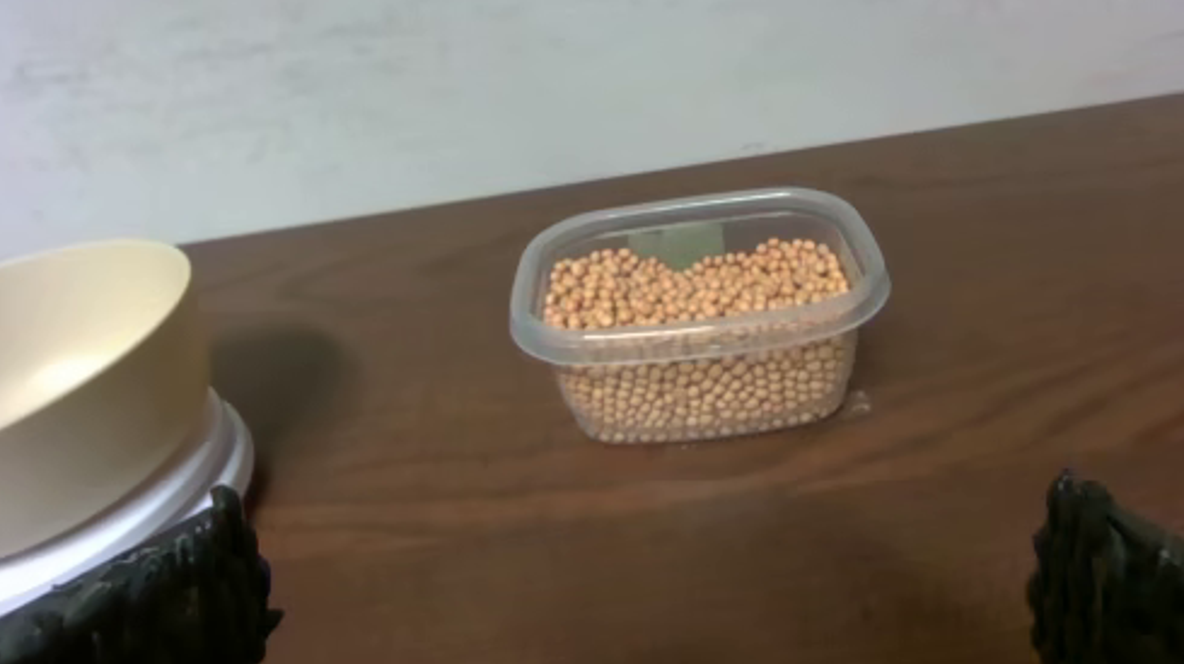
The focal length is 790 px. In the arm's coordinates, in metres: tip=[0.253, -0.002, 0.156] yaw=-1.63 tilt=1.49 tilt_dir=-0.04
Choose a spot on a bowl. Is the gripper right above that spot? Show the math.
Bowl: pixel (39, 358)
Spot straight below the gripper: below the picture
Error right in the picture: about -0.310 m
Error up in the picture: about 0.245 m
Picture right, in the arm's axes = (cos(yaw), sin(yaw)) = (cos(-1.63), sin(-1.63)) = (-0.059, -0.998)
Picture up, in the arm's axes = (-sin(yaw), cos(yaw)) = (0.998, -0.059)
Move = error right * picture right + error up * picture up = -0.310 * (-0.059, -0.998) + 0.245 * (0.998, -0.059) = (0.263, 0.295) m
New position = tip + move = (0.253, -0.002) + (0.263, 0.295) = (0.516, 0.293) m
Length of the move = sqrt(0.263^2 + 0.295^2) = 0.395 m
Lined up (within 0.02 m)? 0.395 >= 0.02, so no
